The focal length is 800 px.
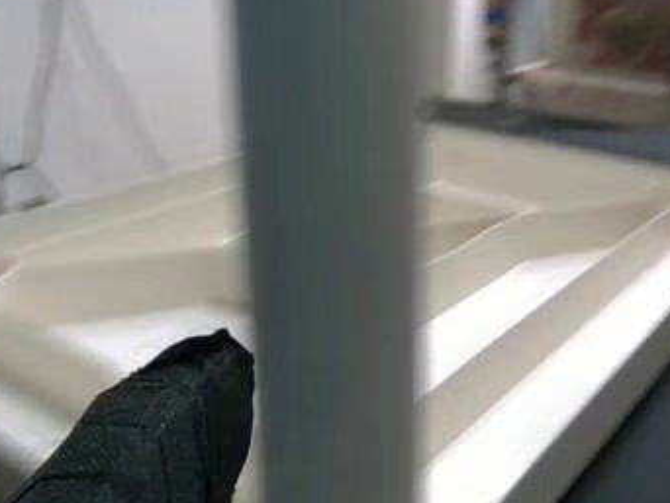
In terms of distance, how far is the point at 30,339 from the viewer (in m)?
0.283

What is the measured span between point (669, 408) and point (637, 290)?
0.079 m

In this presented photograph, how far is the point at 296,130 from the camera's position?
128 millimetres

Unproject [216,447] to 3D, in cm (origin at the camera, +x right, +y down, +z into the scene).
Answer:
(-1.3, 2.2, 9.1)

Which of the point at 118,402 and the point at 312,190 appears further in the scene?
the point at 312,190

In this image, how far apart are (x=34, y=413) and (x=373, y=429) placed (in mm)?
156

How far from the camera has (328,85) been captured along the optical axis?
126mm

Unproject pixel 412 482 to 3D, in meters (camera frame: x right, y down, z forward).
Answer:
(0.015, 0.045, 0.151)

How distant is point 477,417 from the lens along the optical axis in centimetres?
29.1

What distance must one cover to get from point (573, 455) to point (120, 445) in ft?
0.769

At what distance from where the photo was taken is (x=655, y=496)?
10.61 inches

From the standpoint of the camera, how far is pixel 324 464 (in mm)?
142

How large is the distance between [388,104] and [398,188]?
0.56 inches

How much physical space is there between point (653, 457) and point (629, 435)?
0.60 inches

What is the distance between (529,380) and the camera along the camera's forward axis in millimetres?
309

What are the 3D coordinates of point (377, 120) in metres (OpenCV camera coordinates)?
(0.007, -0.021, 0.129)

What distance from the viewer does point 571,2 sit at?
44.96 inches

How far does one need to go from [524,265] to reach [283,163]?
1.072 ft

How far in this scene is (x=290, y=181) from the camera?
131 mm
